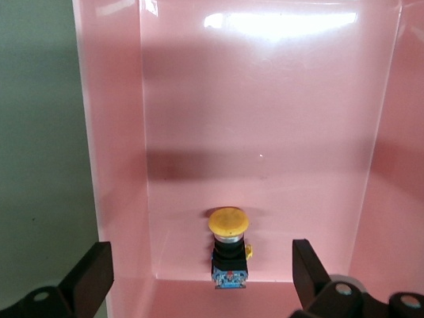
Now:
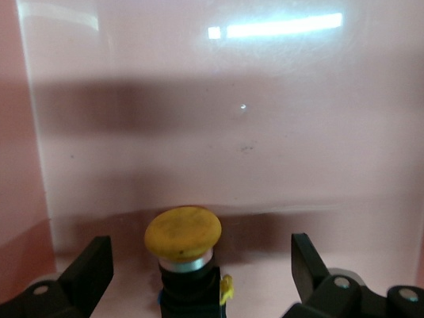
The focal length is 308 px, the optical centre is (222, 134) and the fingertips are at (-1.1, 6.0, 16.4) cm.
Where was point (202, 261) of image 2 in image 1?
[238, 238]
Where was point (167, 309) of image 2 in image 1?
[217, 261]
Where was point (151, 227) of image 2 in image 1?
[212, 219]
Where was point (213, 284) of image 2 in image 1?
[242, 249]
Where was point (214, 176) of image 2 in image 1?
[244, 191]
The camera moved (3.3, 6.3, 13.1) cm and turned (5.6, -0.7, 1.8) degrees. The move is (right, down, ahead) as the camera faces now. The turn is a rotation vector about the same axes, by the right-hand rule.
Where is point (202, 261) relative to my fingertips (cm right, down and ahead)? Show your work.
In image 1: (238, 238)
Lens distortion: small
Corrected for the turn = (238, 238) rotated by (-5.6, 0.7, -1.8) degrees = (246, 272)
Shift in x = 246 − 202 = 44 px
Pixels from centre = 246 − 222 = 24 px
Depth = (focal length × move right − pixels from centre × move ahead) ÷ shift = (308 × 3.3 − 24 × 13.1) ÷ 44 = (1016.4 − 314.4) ÷ 44 = 702 ÷ 44 = 16.0 cm
Right of the camera = (x − centre x) × depth ÷ focal length = (202 − 222) × 16.0 ÷ 308 = -1.0 cm
Down from the camera = (y − centre y) × depth ÷ focal length = (261 − 134) × 16.0 ÷ 308 = 6.6 cm
Offset = (right, down, depth) − fingertips = (-1.0, 6.6, 16.0) − (-1.1, 6.0, 16.4) = (0.1, 0.6, -0.4) cm
Between the fingers? yes
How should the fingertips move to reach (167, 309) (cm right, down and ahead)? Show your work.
In image 1: (217, 261)
Lens distortion: small
Corrected for the turn = (217, 261) rotated by (-5.6, 0.7, -1.8) degrees = (225, 298)
Shift in x = 225 − 167 = 58 px
Pixels from centre = 225 − 222 = 3 px
Depth = (focal length × move right − pixels from centre × move ahead) ÷ shift = (308 × 3.3 − 3 × 13.1) ÷ 58 = (1016.4 − 39.3) ÷ 58 = 977.1 ÷ 58 = 16.8 cm
Right of the camera = (x − centre x) × depth ÷ focal length = (167 − 222) × 16.8 ÷ 308 = -3.0 cm
Down from the camera = (y − centre y) × depth ÷ focal length = (309 − 134) × 16.8 ÷ 308 = 9.5 cm
Offset = (right, down, depth) − fingertips = (-3.0, 9.5, 16.8) − (-1.1, 6.0, 16.4) = (-1.9, 3.5, 0.4) cm
Between the fingers? no
